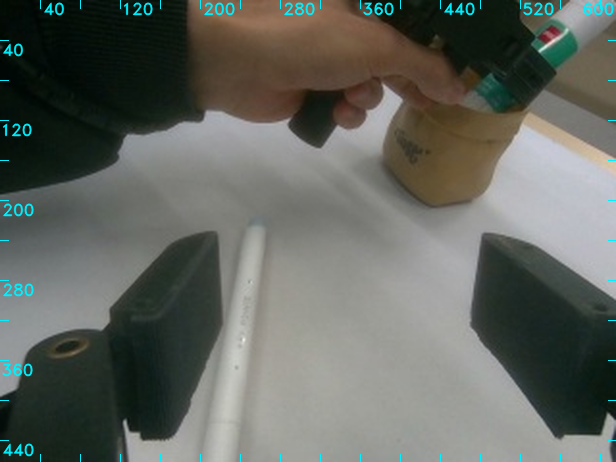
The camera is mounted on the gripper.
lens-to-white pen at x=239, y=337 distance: 18.4 cm
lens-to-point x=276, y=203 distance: 27.4 cm
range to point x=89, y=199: 24.6 cm
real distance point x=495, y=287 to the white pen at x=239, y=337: 12.2 cm
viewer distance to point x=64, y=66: 16.9 cm
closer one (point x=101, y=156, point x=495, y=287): point x=495, y=287
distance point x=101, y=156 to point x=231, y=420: 13.9 cm
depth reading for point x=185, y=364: 7.6 cm
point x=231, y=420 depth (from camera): 15.9 cm
